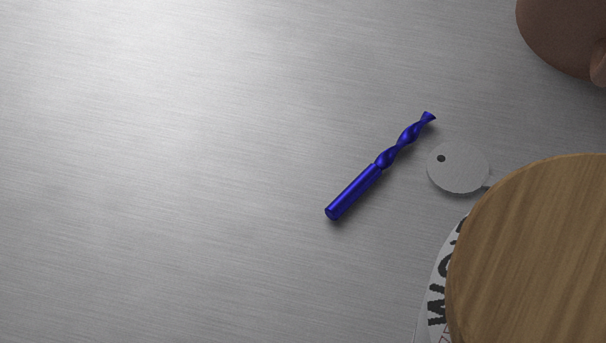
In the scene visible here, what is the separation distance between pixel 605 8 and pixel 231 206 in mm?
186

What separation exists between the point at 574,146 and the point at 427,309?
186mm

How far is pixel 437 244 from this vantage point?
0.33 m

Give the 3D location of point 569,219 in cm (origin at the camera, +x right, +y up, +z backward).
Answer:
(6.6, -1.2, -19.1)

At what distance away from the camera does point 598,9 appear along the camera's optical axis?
33.9 centimetres

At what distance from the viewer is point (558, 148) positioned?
35.5cm

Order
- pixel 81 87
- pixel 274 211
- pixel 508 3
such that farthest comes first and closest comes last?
pixel 508 3 → pixel 81 87 → pixel 274 211

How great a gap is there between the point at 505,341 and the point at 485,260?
0.067 feet

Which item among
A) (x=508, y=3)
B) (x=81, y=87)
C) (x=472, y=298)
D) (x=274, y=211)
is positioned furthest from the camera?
(x=508, y=3)

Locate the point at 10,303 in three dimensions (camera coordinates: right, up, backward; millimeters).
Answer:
(-121, -55, -318)

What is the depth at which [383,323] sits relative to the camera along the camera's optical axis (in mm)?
311

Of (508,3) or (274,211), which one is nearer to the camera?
(274,211)

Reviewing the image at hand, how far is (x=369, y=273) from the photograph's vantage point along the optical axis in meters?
0.32

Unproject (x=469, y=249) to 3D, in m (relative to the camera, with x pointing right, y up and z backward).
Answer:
(0.041, -0.019, -0.187)

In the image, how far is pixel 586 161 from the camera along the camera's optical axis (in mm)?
200

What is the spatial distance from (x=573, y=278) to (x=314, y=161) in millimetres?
183

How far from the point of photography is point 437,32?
394 mm

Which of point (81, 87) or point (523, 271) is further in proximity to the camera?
point (81, 87)

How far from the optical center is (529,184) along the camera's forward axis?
197mm

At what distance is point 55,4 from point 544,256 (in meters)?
0.31

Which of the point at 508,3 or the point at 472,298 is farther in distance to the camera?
the point at 508,3

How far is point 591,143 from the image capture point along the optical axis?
14.00 inches
